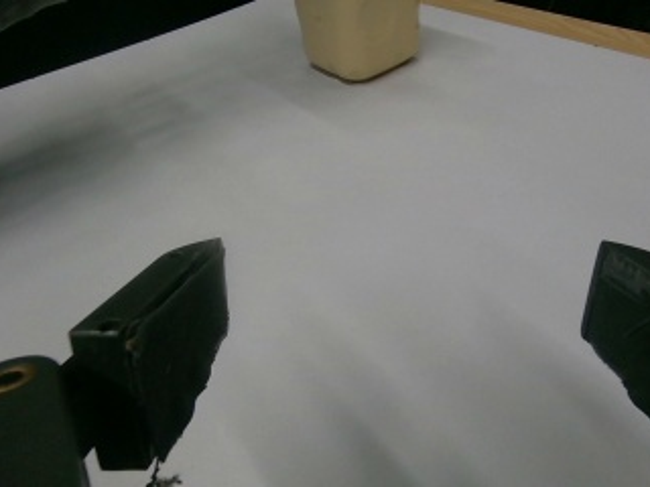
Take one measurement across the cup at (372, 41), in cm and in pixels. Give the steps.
True span ≈ 9.7 cm
Edge pixels: (303, 41), (419, 41)
Span in the image = 419 − 303 = 116 px
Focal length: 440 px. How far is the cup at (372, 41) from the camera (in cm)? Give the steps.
Depth = focal length × true span / span in the image = 440 × 9.7 / 116 = 36.8 cm
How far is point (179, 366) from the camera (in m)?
0.07
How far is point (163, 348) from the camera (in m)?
0.07
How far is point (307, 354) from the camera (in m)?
0.19
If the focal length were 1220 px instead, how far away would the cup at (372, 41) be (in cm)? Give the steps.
Depth = focal length × true span / span in the image = 1220 × 9.7 / 116 = 102.0 cm
